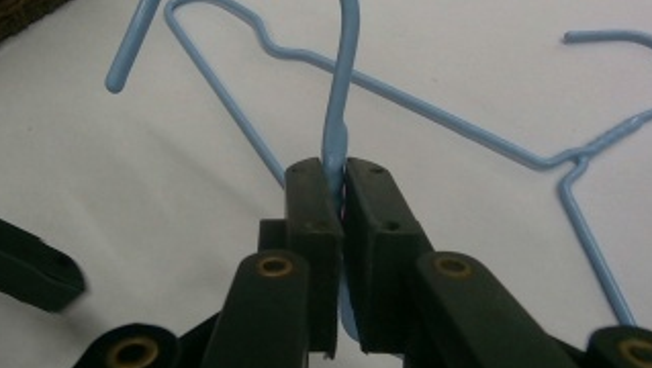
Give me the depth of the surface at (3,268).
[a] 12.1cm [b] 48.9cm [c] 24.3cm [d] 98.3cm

a

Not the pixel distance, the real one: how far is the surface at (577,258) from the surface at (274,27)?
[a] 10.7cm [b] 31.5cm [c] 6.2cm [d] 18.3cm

d

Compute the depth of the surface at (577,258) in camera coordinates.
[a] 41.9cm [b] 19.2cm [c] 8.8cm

b

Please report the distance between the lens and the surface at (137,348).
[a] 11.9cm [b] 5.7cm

b

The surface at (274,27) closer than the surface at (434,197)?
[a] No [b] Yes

a

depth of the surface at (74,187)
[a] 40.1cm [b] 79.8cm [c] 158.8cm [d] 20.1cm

d

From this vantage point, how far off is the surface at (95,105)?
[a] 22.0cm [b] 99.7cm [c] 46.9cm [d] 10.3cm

a

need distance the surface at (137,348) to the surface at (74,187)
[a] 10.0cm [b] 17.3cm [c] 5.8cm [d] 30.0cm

b

